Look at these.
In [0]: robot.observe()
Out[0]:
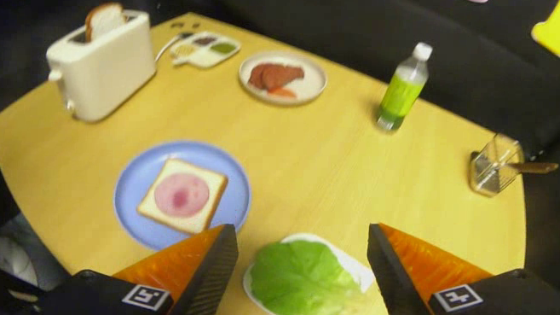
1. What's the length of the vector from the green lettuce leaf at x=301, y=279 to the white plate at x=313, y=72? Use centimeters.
Around 52.4 centimeters.
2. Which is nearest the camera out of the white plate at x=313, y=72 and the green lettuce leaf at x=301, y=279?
The green lettuce leaf.
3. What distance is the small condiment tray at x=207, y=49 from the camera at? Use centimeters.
Around 68.2 centimeters.
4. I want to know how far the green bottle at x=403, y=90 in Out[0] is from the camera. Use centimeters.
Around 44.4 centimeters.
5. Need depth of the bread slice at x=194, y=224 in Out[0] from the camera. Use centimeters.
Around 34.4 centimeters.
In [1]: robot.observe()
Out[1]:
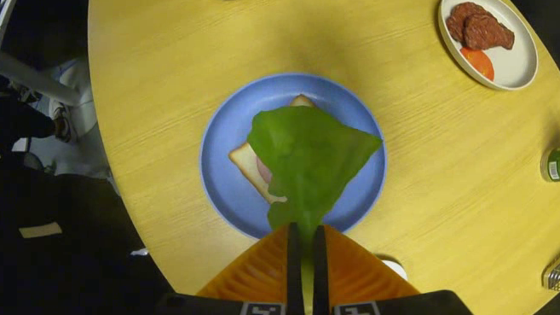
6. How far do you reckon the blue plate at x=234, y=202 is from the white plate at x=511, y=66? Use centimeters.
Around 46.9 centimeters.
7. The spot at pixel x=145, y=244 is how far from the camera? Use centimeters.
Around 31.6 centimeters.
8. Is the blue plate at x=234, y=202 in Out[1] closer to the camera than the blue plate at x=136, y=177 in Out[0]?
Yes.
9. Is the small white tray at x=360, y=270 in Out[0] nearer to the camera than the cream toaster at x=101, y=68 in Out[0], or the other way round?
The small white tray.
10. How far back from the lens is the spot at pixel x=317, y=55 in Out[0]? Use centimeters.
Around 78.2 centimeters.
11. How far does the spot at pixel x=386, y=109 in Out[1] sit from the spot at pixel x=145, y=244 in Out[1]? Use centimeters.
Around 36.5 centimeters.
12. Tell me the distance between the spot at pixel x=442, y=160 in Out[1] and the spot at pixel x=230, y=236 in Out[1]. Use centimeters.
Around 28.0 centimeters.
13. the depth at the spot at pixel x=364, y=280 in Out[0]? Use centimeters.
Around 32.1 centimeters.
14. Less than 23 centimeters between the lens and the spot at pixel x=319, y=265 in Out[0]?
No.
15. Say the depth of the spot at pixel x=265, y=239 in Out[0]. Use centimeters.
Around 36.4 centimeters.
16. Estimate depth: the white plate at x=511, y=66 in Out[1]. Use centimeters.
Around 30.8 centimeters.
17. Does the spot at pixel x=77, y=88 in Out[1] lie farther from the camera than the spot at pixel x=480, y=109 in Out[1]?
Yes.
